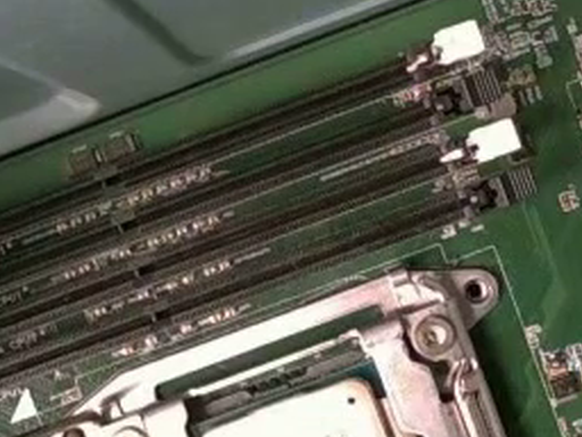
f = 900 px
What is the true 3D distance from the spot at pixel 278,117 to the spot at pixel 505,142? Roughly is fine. ~5 centimetres
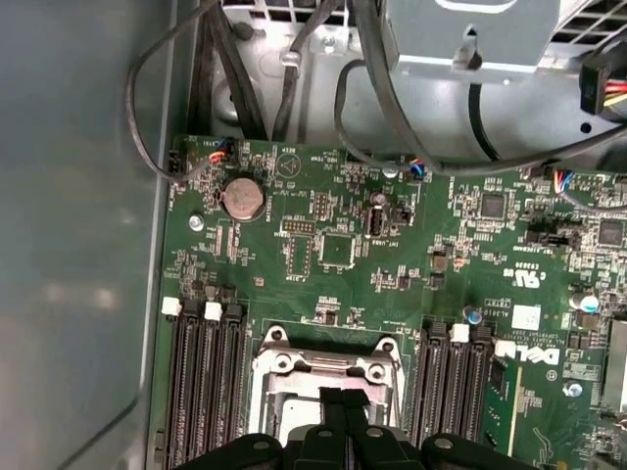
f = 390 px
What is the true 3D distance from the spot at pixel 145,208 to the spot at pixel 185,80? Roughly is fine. ~7 centimetres
